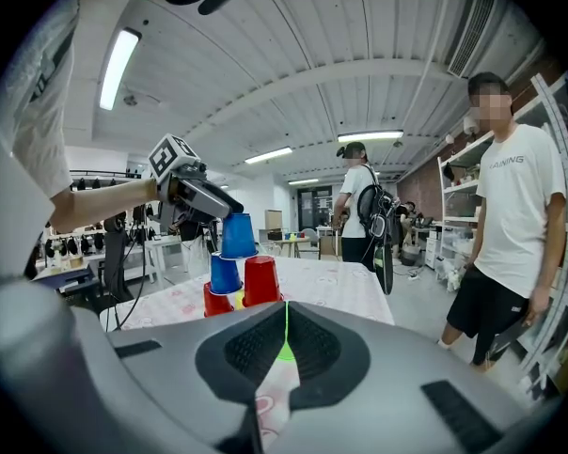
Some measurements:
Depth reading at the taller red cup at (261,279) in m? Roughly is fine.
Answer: 0.2 meters
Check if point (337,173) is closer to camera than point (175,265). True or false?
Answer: false
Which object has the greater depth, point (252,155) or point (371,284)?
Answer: point (252,155)
